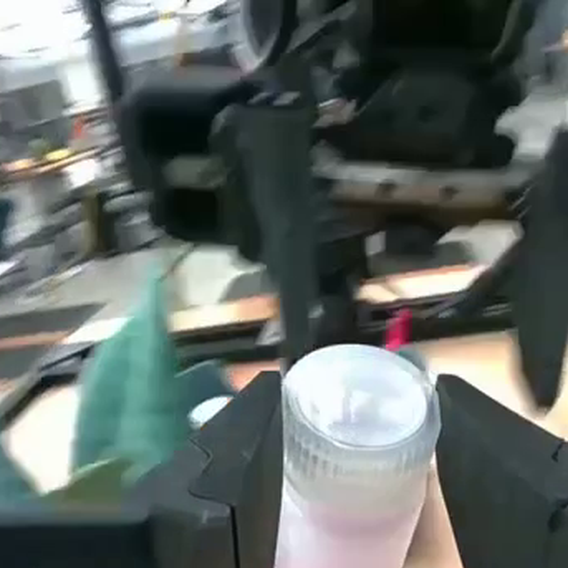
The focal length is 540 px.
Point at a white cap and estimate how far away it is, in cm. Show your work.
Location: (360, 394)
Edges: (361, 346), (361, 504)
Size in pixels = 504 - 346 = 158 px
True size ≈ 2.9 cm
Depth = focal length × true size / size in pixels = 540 × 2.9 / 158 = 9.9 cm
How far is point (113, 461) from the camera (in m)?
0.201
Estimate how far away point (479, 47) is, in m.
0.164
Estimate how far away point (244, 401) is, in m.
0.090
